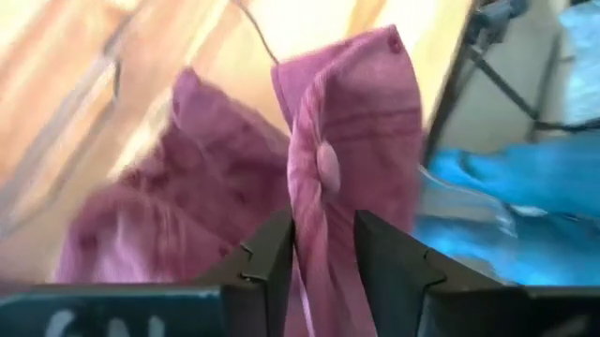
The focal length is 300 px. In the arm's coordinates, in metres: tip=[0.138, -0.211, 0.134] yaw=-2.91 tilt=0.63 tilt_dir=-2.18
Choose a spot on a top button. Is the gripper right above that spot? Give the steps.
Top button: pixel (327, 164)
Going straight down, the gripper lands at: (241, 206)
Offset right in the picture ≈ -0.005 m (measured in the arm's xy plane; from this camera angle, the point appears right of the landing spot)
Offset up in the picture ≈ 0.021 m
Picture right, in the arm's axes = (cos(yaw), sin(yaw)) = (cos(-2.91), sin(-2.91)) = (-0.973, -0.230)
Picture up, in the arm's axes = (-sin(yaw), cos(yaw)) = (0.230, -0.973)
Move = offset right × picture right + offset up × picture up = -0.005 × (-0.973, -0.230) + 0.021 × (0.230, -0.973) = (0.010, -0.019) m
Goal = tip + move = (0.138, -0.211) + (0.010, -0.019) = (0.148, -0.230) m
Length of the move = √(0.010² + (-0.019)²) = 0.021 m
Lined up (within 0.02 m)? 0.021 ≥ 0.02, so no
